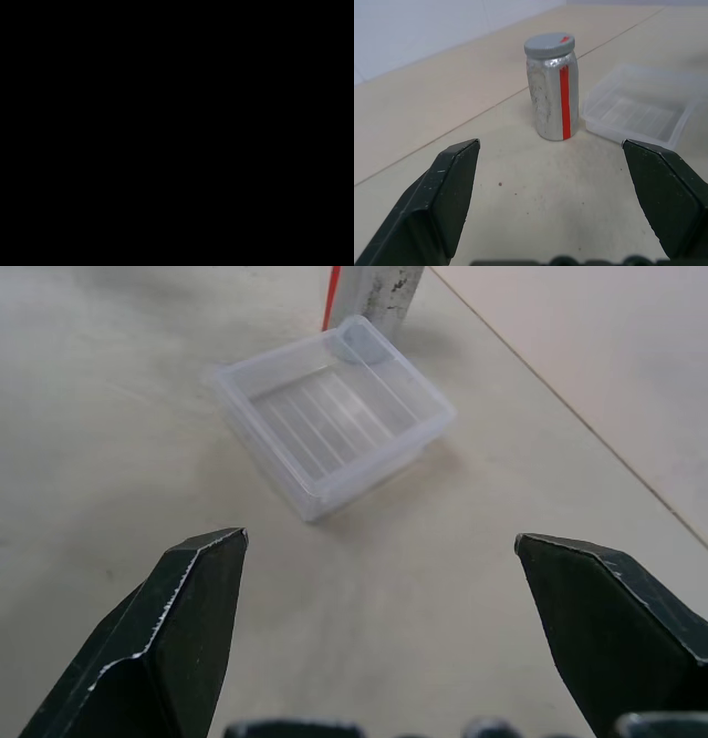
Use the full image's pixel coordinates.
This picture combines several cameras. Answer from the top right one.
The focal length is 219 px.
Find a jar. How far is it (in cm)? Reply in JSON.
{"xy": [553, 93], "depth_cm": 21.2}
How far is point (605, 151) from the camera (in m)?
0.23
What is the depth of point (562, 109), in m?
0.22
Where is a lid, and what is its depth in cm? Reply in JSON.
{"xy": [549, 44], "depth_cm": 19.4}
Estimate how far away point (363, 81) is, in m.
0.50
